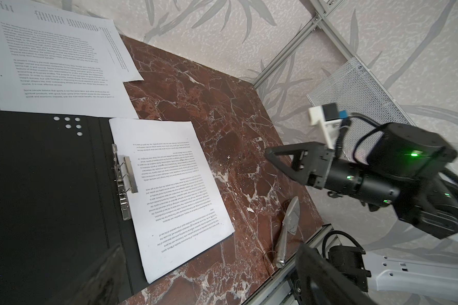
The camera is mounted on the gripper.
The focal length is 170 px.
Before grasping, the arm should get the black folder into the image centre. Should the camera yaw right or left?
left
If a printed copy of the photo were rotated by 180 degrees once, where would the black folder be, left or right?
right
